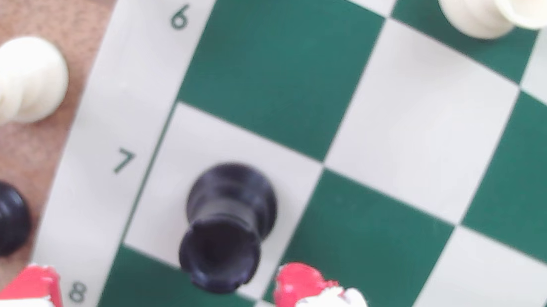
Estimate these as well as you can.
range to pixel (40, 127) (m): 0.140
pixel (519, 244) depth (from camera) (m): 0.144
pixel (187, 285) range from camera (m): 0.147
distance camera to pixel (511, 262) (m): 0.145
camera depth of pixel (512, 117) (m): 0.138
